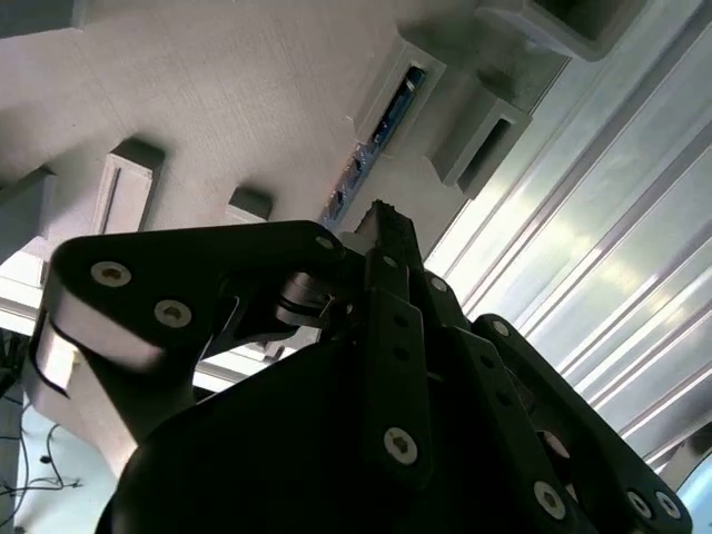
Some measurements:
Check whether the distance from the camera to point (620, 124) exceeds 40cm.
Nope
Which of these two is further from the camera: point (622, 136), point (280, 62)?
Between point (622, 136) and point (280, 62), the greater distance from the camera belongs to point (622, 136).
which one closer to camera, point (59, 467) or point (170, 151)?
Of point (59, 467) and point (170, 151), the shallower in depth is point (170, 151).
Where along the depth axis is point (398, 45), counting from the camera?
In camera coordinates, point (398, 45) has a depth of 14.2cm.
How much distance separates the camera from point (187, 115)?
Measured from the camera, point (187, 115) is 16.8cm away.
